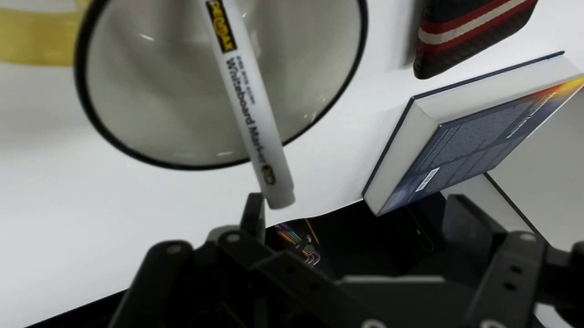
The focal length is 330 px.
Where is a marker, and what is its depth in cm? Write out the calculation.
Pixel: (248, 105)
Opposite edges: (232, 106), (267, 95)
Apparent size = sqrt((267 - 232)**2 + (106 - 95)**2) = 37 px
Actual size ~ 1.4 cm
Distance from the camera = focal length * actual size / apparent size = 330 * 1.4 / 37 = 12.5 cm
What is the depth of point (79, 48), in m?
0.082
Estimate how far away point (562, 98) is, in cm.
42.1
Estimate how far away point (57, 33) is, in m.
0.154
